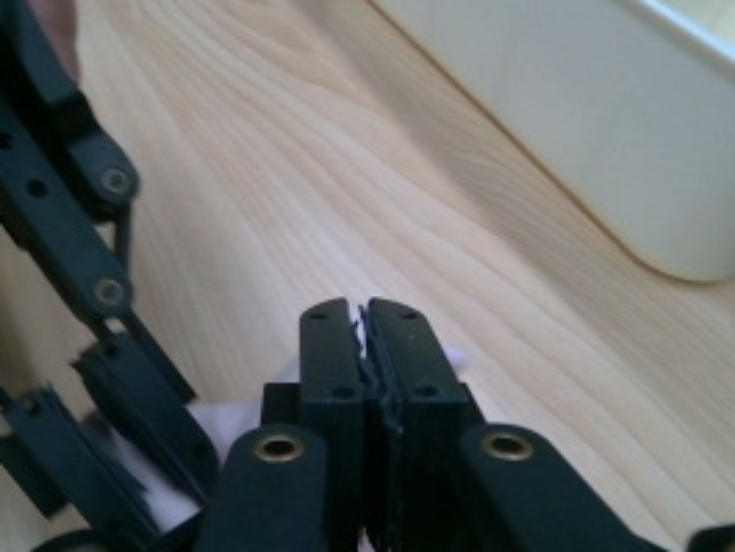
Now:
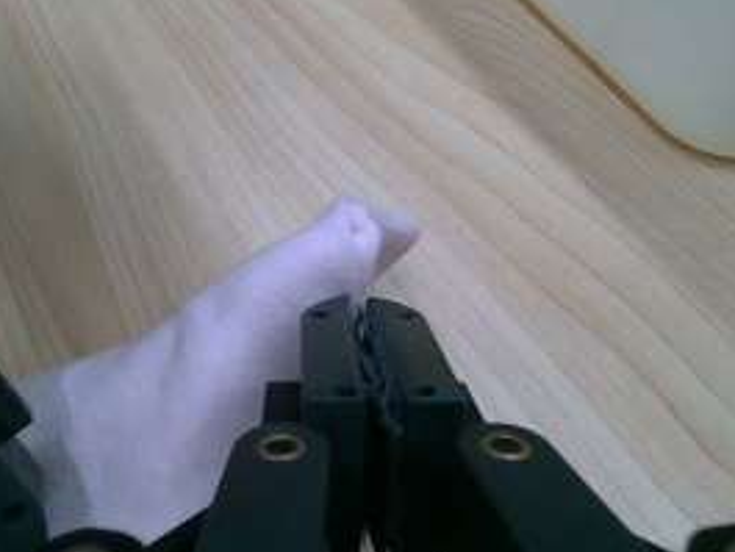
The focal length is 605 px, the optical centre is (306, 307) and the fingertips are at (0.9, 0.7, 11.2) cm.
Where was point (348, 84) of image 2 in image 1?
[372, 220]
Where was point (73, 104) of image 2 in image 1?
[152, 239]
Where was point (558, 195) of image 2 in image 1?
[546, 314]
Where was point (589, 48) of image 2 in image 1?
[571, 185]
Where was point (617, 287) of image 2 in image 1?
[596, 393]
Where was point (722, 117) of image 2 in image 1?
[681, 249]
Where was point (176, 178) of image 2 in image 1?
[234, 302]
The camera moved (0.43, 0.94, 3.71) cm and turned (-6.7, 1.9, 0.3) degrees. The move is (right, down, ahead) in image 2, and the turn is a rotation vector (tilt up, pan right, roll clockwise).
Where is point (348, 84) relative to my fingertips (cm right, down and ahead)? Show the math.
Match in image 1: (372, 220)
Lens distortion: small
With the camera's turn undone = (372, 220) rotated by (6.7, -1.9, -0.3) degrees = (352, 146)
Parallax in y = 146 - 84 = 62 px
Pixels from centre = 146 - 307 = -161 px
Depth = (focal length × move down - pixels from centre × move ahead) / parallax = (605 × 0.94 - (-161) × 3.71) / 62 = (568.7 - (-597.31)) / 62 = 1166.01 / 62 = 18.8 cm
Right of the camera = (x - centre x) × depth / focal length = (348 - 306) × 18.8 / 605 = 1.3 cm
Down from the camera = (y - centre y) × depth / focal length = (84 - 307) × 18.8 / 605 = -6.9 cm
From the fingertips = (right, down, depth) - fingertips = (1.3, -6.9, 18.8) - (0.9, 0.7, 11.2) = (0.4, -7.6, 7.6) cm
Between the fingers? no
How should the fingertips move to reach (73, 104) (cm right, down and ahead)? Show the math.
Match in image 1: (152, 239)
Lens distortion: small
With the camera's turn undone = (152, 239) rotated by (6.7, -1.9, -0.3) degrees = (126, 166)
Parallax in y = 166 - 104 = 62 px
Pixels from centre = 166 - 307 = -141 px
Depth = (focal length × move down - pixels from centre × move ahead) / parallax = (605 × 0.94 - (-141) × 3.71) / 62 = (568.7 - (-523.11)) / 62 = 1091.81 / 62 = 17.6 cm
Right of the camera = (x - centre x) × depth / focal length = (73 - 306) × 17.6 / 605 = -6.8 cm
Down from the camera = (y - centre y) × depth / focal length = (104 - 307) × 17.6 / 605 = -5.9 cm
From the fingertips = (right, down, depth) - fingertips = (-6.8, -5.9, 17.6) - (0.9, 0.7, 11.2) = (-7.7, -6.6, 6.4) cm
Between the fingers? no
